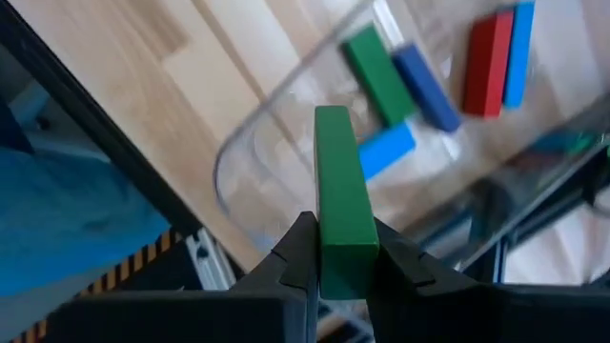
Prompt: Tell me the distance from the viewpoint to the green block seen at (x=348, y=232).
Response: about 7.9 centimetres

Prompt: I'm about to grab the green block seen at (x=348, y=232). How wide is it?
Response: about 1.4 centimetres

